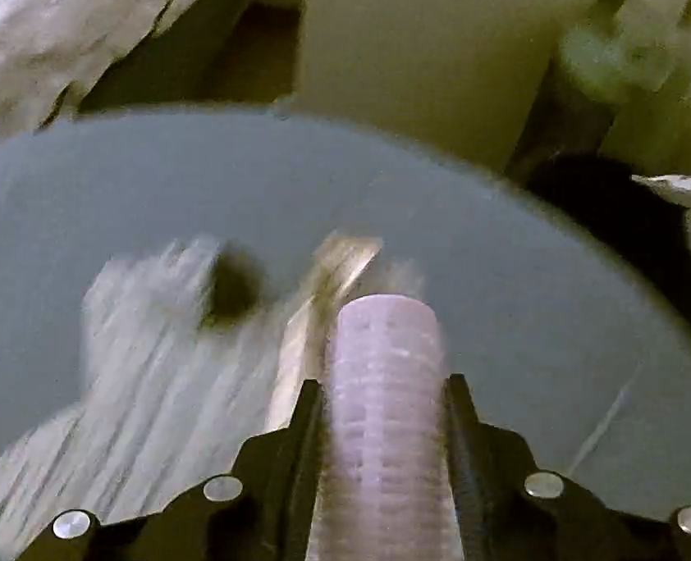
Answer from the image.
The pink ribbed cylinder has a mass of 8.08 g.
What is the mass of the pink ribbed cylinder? The pink ribbed cylinder has a mass of 8.08 g.
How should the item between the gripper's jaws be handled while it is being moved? Keep a steady, moderate grip on both sides and move it slowly so it doesn't slip or get crushed.
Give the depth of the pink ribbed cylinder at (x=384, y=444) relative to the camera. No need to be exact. Approx. 0.10m
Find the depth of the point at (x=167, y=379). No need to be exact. Approx. 0.19m
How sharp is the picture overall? Blurry, with motion blur
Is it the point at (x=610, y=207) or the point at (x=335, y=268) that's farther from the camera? The point at (x=610, y=207)
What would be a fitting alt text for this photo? A black gripper holds a pale pink ribbed cylinder above a grey rounded surface.
